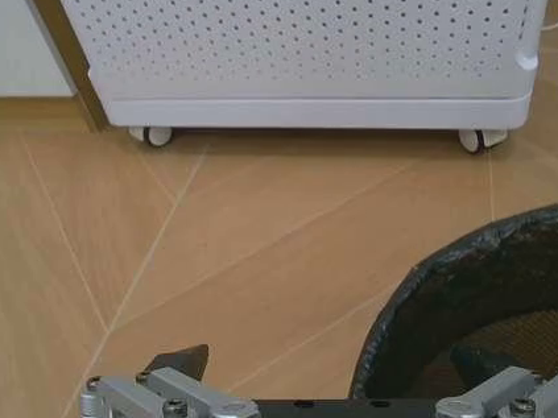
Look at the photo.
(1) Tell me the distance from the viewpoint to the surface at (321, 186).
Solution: About 27.5 in
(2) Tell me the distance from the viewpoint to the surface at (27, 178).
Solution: About 31.4 in
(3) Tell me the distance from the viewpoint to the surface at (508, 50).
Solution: About 22.3 in
